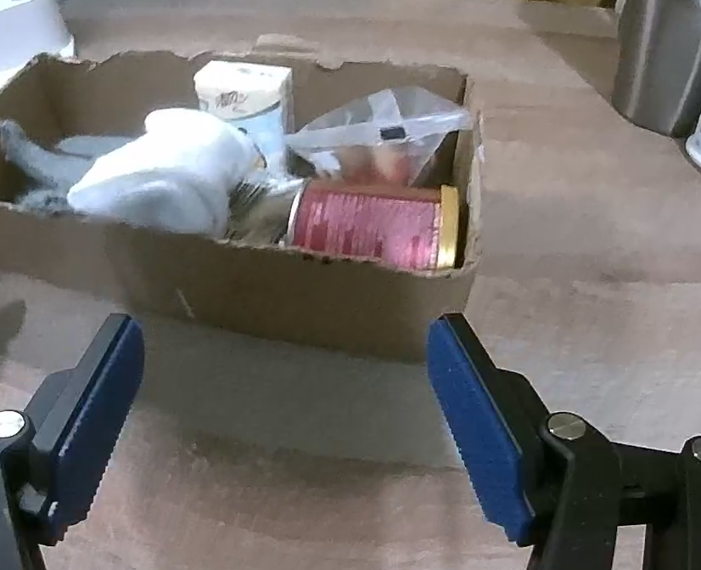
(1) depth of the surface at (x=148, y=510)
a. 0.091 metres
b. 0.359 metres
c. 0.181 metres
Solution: c
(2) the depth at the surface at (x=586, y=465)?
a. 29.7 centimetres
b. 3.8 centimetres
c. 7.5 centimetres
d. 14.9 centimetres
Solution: c
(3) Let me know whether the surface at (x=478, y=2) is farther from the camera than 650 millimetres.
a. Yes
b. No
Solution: b
